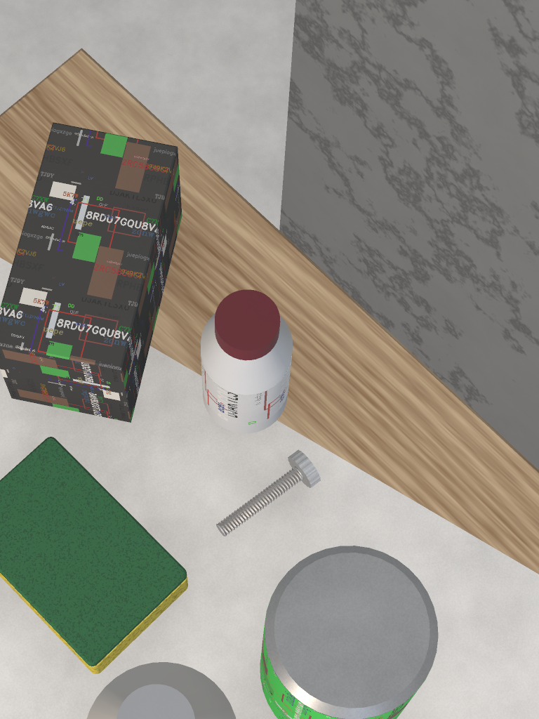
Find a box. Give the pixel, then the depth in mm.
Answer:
(90, 272), 761 mm

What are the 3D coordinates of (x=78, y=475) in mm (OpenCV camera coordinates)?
(-93, 57, 779)

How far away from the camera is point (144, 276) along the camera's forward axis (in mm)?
762

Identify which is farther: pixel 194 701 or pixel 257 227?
pixel 257 227

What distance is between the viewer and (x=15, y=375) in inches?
30.92

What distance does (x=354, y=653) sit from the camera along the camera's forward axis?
26.50 inches

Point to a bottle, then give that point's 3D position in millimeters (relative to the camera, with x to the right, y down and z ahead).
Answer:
(245, 362), at (-11, 1, 740)

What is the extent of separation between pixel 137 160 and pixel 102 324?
0.087 meters

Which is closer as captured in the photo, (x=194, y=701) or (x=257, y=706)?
(x=194, y=701)

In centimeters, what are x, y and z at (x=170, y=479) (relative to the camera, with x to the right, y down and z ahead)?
(-5.0, 6.1, 81.1)

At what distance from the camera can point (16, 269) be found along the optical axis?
760 mm

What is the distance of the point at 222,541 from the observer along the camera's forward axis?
0.801 m

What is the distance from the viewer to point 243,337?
72.8cm

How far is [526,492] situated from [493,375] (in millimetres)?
511

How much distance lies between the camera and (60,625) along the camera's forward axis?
2.474 feet

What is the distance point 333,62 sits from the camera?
3.716 ft

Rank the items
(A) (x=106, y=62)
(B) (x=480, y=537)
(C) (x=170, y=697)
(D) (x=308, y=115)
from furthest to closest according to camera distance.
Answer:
1. (A) (x=106, y=62)
2. (D) (x=308, y=115)
3. (B) (x=480, y=537)
4. (C) (x=170, y=697)

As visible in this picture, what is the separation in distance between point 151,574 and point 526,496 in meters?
0.196

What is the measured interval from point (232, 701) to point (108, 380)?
6.53 inches
